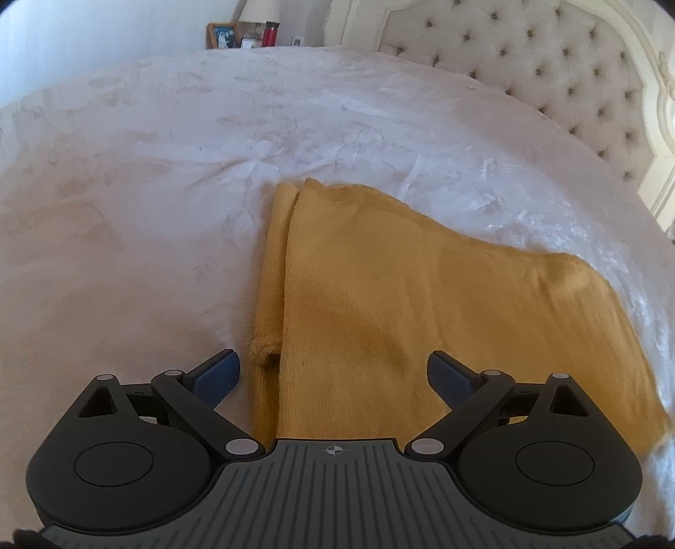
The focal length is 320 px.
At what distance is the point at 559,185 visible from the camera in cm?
56.9

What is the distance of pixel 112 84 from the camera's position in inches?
12.89

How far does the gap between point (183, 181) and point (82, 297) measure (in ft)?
0.423

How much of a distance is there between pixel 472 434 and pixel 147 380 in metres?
0.133

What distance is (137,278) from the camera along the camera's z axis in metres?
0.154

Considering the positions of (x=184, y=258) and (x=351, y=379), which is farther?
(x=184, y=258)

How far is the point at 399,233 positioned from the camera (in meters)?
0.239

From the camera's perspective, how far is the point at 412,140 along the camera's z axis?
427 millimetres

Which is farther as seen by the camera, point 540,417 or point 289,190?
point 289,190

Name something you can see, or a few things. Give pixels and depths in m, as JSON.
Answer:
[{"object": "white bedspread", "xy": [147, 202], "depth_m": 0.196}, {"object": "red bottle", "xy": [270, 36], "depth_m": 0.985}, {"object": "tufted cream headboard", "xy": [569, 85], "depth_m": 0.767}, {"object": "mustard-yellow knit garment", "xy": [401, 317], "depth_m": 0.184}]

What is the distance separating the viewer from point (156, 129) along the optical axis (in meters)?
0.268

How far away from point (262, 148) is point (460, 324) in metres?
0.243

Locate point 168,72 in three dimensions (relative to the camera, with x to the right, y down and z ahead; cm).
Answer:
(-30.0, -37.6, 39.7)

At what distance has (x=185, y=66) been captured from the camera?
433 mm

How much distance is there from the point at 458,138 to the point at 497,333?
491mm

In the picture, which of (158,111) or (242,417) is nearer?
(242,417)

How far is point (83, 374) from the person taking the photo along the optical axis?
0.355 feet

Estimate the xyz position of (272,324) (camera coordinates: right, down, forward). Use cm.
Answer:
(-3.4, 2.1, 15.9)
